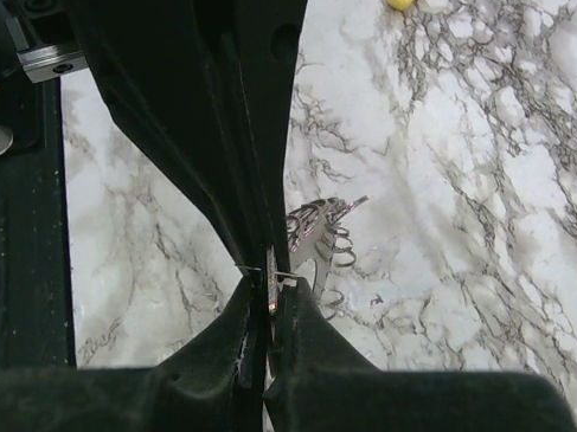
The spot at pixel [205, 273] sits 33 cm from the camera.
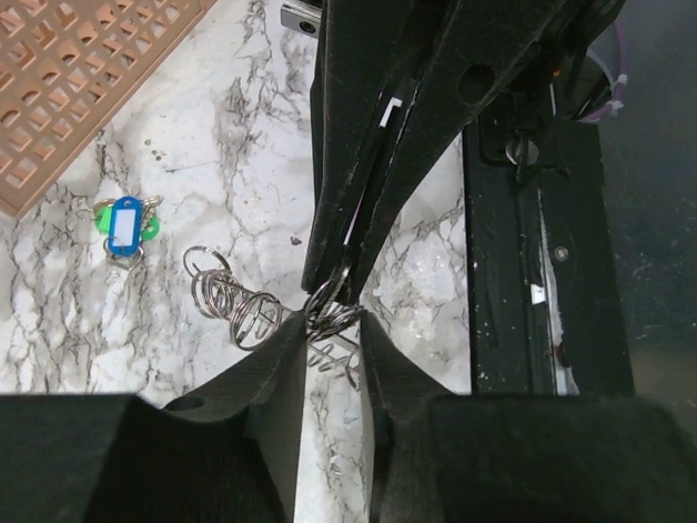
The spot at pixel [347, 379] sits 31 cm from the camera.
